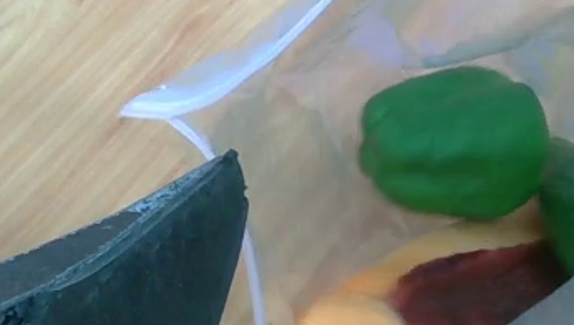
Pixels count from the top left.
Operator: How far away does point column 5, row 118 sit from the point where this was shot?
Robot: 52.7 cm
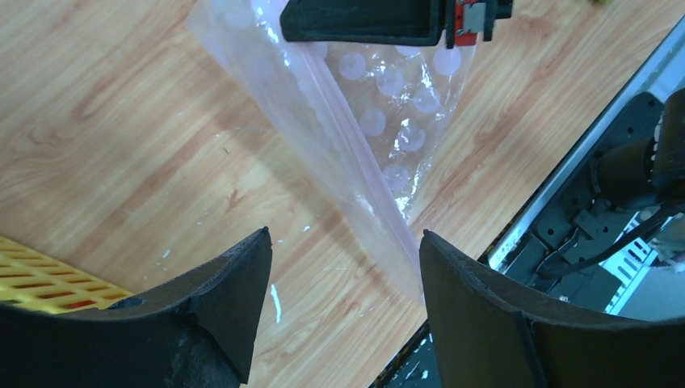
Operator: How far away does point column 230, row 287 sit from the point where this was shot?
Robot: 9.5 cm
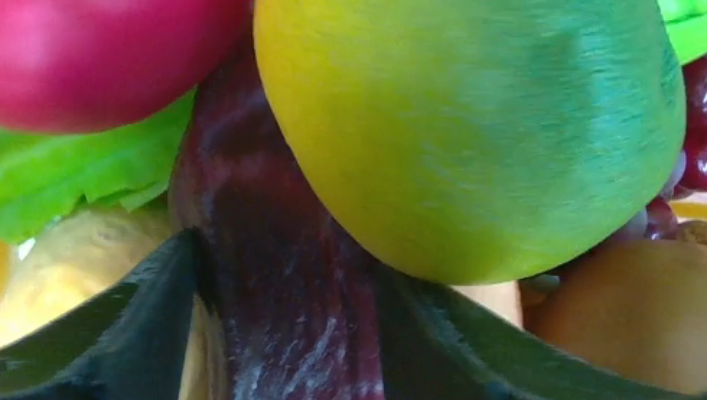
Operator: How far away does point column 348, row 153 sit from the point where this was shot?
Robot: 9.7 cm
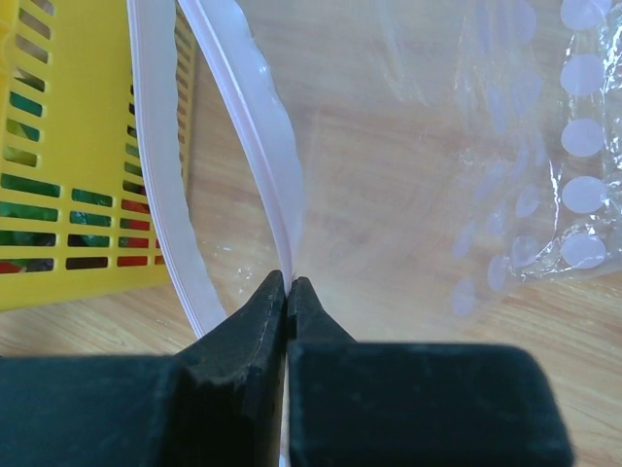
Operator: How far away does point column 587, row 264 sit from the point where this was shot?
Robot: 31.8 cm
